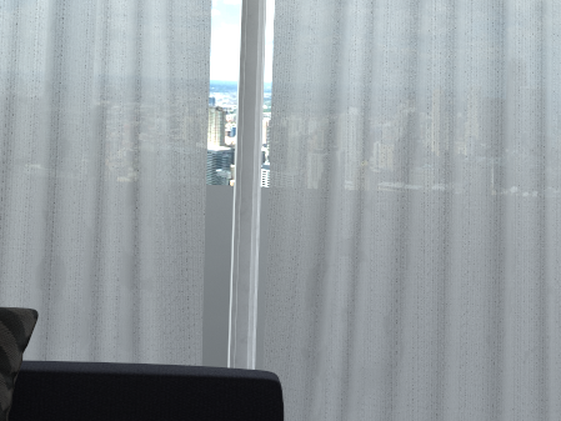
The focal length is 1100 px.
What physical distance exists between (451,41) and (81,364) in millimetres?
1444

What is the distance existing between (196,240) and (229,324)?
291mm

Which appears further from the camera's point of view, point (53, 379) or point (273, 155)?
point (273, 155)

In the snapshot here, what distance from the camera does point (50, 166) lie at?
3176 millimetres

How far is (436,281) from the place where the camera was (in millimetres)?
3244

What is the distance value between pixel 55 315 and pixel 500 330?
1.28 meters

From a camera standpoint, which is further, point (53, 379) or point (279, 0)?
point (279, 0)

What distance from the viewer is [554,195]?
10.9 feet

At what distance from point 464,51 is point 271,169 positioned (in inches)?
26.9

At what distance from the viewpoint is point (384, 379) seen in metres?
3.21

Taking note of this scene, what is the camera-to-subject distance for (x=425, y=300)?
3.26m

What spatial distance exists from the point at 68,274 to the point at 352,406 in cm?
91

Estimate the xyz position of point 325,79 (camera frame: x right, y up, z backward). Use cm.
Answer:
(13, 38, -320)

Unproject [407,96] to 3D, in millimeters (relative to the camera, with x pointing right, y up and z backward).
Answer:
(370, 332, -3218)

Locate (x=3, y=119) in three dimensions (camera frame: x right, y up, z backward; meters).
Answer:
(-0.82, 0.27, -3.20)

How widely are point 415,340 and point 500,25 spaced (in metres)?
0.95

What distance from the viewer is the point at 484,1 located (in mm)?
3282

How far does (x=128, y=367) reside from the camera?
262cm

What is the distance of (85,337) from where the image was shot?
3215 millimetres

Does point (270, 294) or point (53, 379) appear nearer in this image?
point (53, 379)

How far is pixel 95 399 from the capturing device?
2568 millimetres
